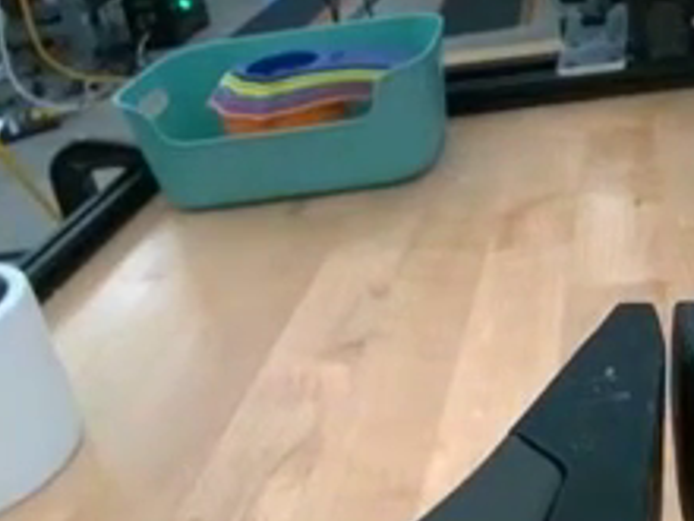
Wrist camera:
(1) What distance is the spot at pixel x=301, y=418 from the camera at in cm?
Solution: around 45 centimeters
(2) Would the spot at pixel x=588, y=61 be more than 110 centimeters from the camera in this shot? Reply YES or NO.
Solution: NO
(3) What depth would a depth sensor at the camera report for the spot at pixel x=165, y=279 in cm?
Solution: around 62 centimeters
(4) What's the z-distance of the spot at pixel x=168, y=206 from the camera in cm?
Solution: around 72 centimeters
